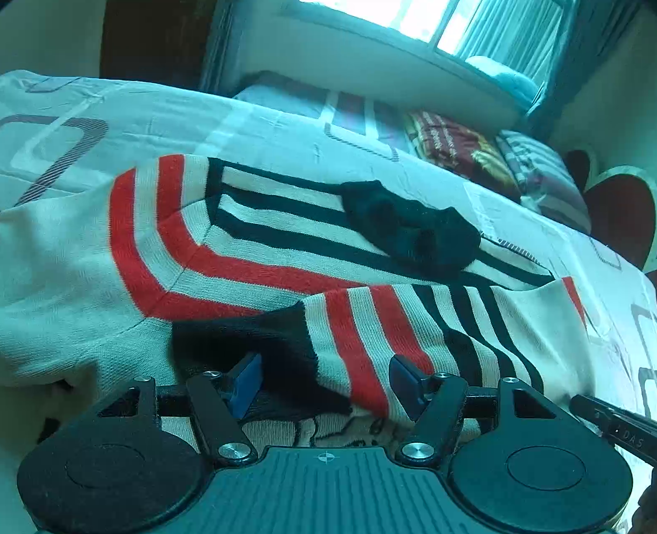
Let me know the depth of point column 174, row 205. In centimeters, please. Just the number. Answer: 19.2
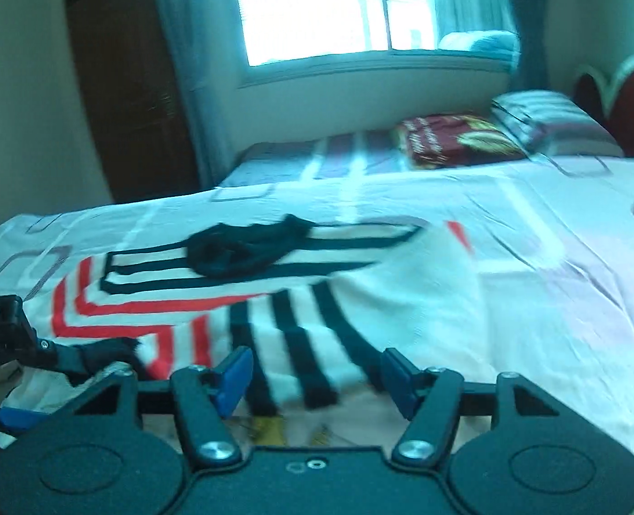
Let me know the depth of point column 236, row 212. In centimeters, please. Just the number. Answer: 47.4
